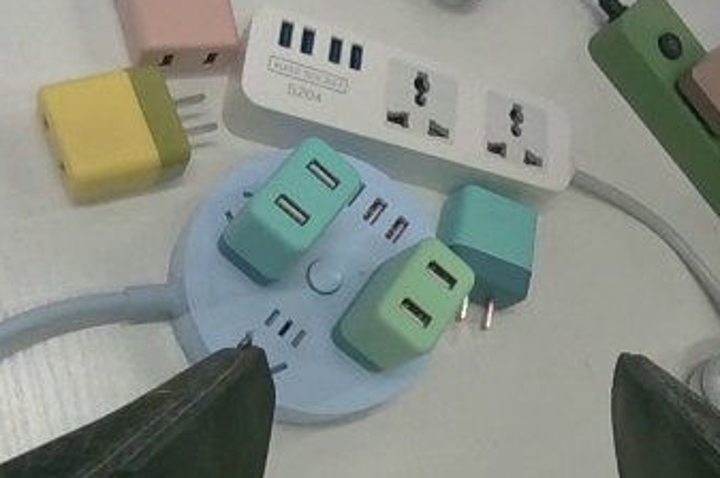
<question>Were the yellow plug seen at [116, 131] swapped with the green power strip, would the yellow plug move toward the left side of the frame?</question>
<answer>no</answer>
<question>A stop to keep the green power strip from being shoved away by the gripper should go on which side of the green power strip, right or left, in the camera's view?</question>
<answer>right</answer>
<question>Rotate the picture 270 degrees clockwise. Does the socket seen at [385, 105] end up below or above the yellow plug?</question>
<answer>above</answer>
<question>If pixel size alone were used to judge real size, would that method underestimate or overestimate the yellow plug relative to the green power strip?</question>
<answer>overestimate</answer>
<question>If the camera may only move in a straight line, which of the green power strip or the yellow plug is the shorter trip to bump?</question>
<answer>the yellow plug</answer>
